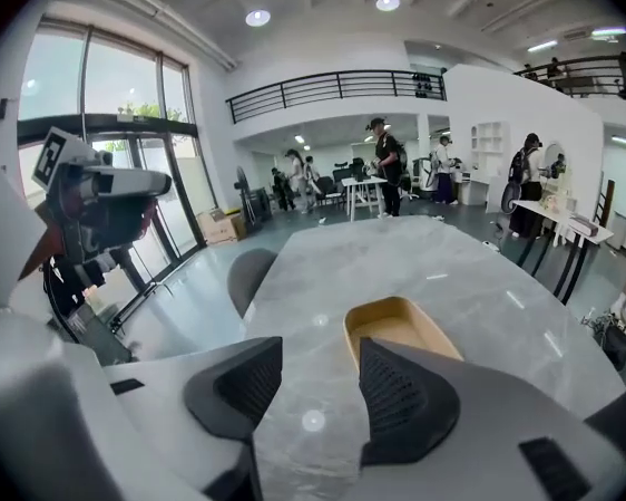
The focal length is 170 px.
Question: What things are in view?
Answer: Tables, a tan tray, a chair, people, cardboard boxes, railings, glass doors, gripper jaws

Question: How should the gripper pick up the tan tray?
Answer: Grip its rim gently and keep it level

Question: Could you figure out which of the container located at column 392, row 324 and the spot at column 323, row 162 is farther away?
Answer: I think the spot at column 323, row 162.

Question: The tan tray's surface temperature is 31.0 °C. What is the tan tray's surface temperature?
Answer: The tan tray's surface temperature is 31.0 °C.

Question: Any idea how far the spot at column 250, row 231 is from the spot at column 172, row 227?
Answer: It comes to 1.56 metres.

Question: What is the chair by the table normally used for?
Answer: Sitting on

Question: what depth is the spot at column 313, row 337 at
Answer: Its depth is about 0.25 metres.

